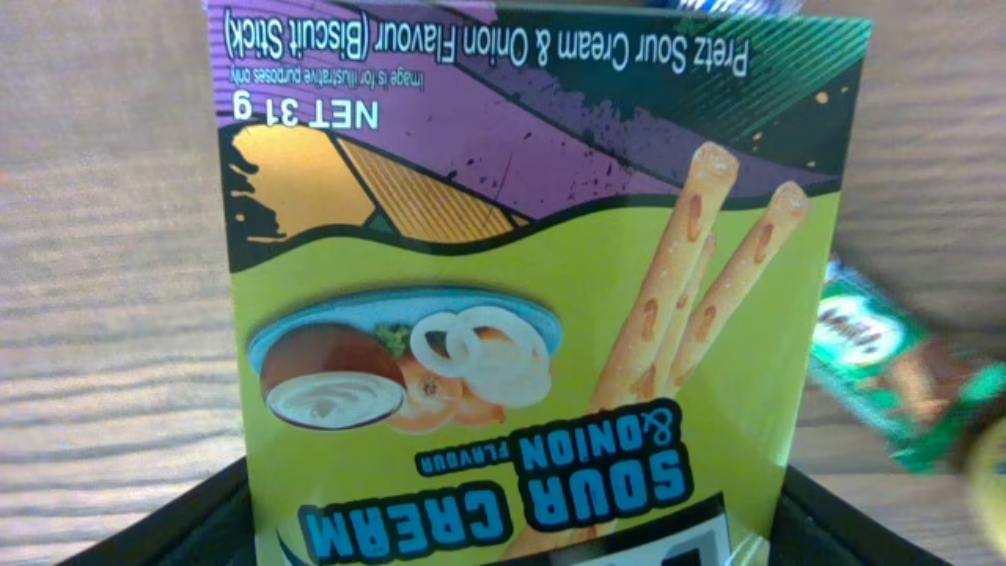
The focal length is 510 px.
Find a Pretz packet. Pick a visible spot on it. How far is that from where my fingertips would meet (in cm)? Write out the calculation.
Where the fingertips would meet: at (502, 464), depth ≈ 9.5 cm
Pretz packet: at (532, 180), depth ≈ 6.1 cm
Ahead = object depth − fingertip depth = 6.1 − 9.5 = -3.4 cm
Right of the fingertips ≈ 0.4 cm
Down from the fingertips ≈ -4.6 cm
Straight-line distance = √(ahead² + right² + down²) = √((-3.4)² + 0.4² + (-4.6)²) = 5.7 cm
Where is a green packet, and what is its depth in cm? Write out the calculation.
Pixel: (914, 385)
Edge pixels: (859, 417), (919, 323)
Size in the image = √((919 − 859)² + (417 − 323)²) = 112 px
True size ≈ 3.2 cm
Distance from the camera = focal length × true size ÷ size in the image = 510 × 3.2 ÷ 112 = 14.6 cm
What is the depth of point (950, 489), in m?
0.166
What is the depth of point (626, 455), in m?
0.066
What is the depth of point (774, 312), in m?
0.066
